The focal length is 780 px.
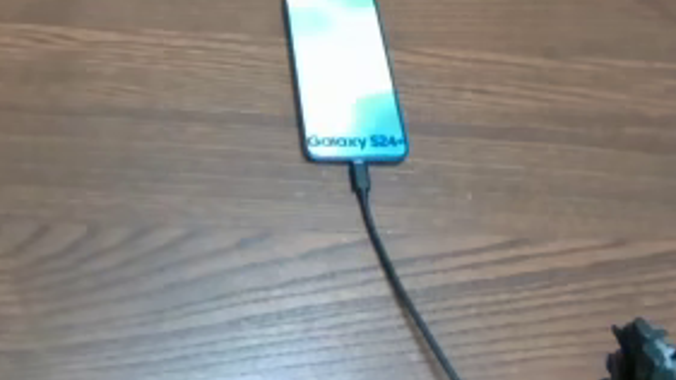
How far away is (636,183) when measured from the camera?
613 millimetres

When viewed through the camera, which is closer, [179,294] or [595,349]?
[179,294]

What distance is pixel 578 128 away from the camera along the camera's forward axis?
2.053 ft

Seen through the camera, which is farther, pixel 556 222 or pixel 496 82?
pixel 496 82

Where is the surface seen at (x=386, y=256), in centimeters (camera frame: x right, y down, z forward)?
(3.0, 4.2, 52.9)

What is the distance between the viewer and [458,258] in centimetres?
54.3

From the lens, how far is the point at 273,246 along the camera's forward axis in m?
0.51

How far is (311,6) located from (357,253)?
20.7cm

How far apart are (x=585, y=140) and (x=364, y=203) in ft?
0.63

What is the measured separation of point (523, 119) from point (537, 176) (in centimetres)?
5.1

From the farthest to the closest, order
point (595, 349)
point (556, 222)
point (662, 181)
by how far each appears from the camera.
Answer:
point (662, 181) > point (556, 222) > point (595, 349)

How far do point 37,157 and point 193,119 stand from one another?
0.11 meters

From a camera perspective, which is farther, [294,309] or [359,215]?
[359,215]

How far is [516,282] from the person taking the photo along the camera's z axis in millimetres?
545

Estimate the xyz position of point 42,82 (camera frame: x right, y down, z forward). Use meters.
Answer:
(-0.208, -0.074, 0.526)

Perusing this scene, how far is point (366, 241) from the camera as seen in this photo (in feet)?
1.74

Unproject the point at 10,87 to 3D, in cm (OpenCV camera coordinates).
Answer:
(-22.7, -7.0, 51.7)

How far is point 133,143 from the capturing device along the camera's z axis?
521mm

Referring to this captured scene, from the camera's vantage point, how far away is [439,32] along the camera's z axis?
64.0 centimetres

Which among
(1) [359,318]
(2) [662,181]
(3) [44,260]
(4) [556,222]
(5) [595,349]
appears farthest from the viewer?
(2) [662,181]

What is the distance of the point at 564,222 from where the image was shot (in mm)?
579

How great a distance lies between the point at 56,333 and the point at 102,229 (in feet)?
0.23

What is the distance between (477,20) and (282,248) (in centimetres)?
27.5
